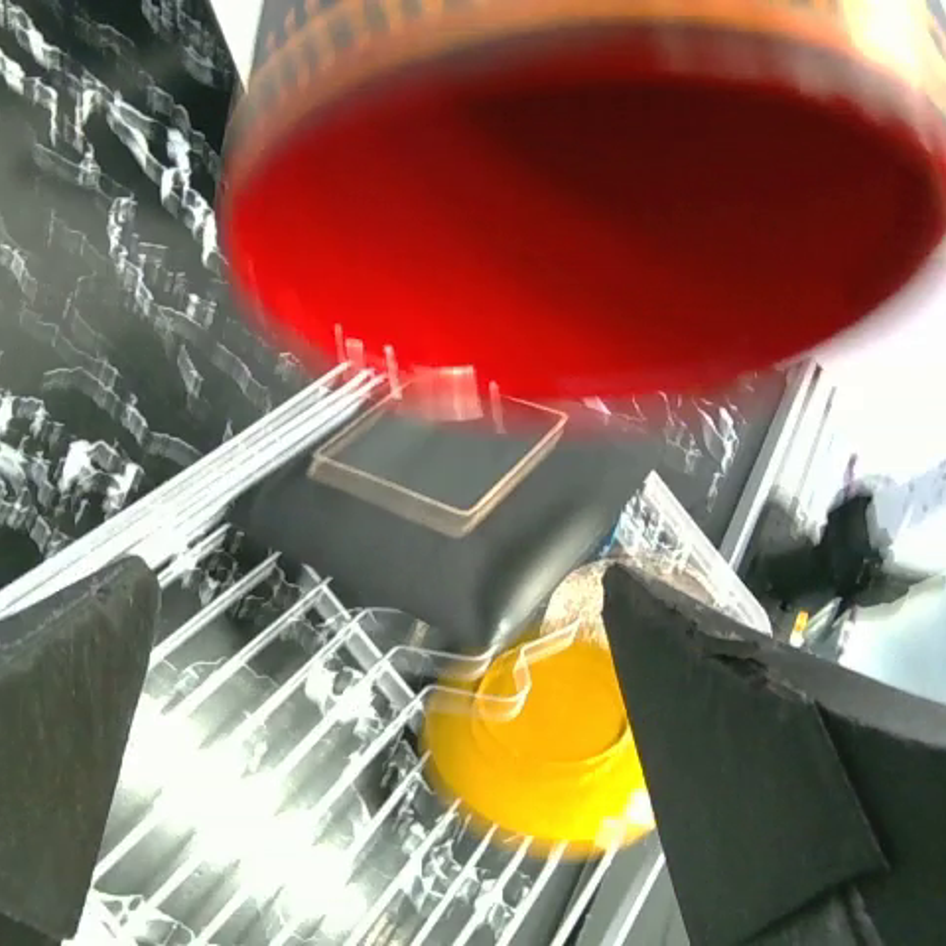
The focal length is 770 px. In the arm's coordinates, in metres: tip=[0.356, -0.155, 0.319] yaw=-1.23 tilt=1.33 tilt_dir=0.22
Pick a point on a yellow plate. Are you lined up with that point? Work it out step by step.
Yellow plate: at (550, 773)
Going straight down, the gripper lands at: (114, 739)
Error right in the image ≈ 0.203 m
Error up in the image ≈ -0.014 m
Image right, in the arm's axes = (cos(yaw), sin(yaw)) = (cos(-1.23), sin(-1.23)) = (0.334, -0.942)
Image up, in the arm's axes = (-sin(yaw), cos(yaw)) = (0.942, 0.334)
Move = error right × image right + error up × image up = 0.203 × (0.334, -0.942) + (-0.014) × (0.942, 0.334) = (0.055, -0.196) m
Target = tip + move = (0.356, -0.155) + (0.055, -0.196) = (0.411, -0.351) m
Distance to move = √(0.055² + (-0.196)²) = 0.204 m
Lined up (within 0.02 m)? 0.204 ≥ 0.02, so no
